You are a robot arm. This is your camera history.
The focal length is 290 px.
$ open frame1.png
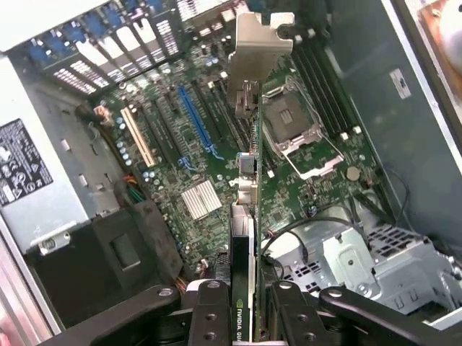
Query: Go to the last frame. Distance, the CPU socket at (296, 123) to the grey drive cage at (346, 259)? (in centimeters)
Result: 18.9
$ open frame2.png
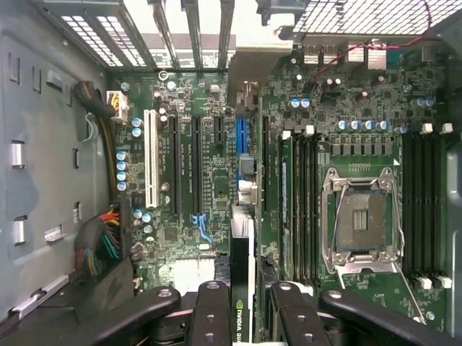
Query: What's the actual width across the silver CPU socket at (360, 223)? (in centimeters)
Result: 7.9
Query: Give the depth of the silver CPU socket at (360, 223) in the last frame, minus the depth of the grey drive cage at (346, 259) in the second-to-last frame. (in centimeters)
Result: -5.0
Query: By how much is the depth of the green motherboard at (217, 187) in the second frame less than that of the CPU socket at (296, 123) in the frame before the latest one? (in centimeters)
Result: 13.2
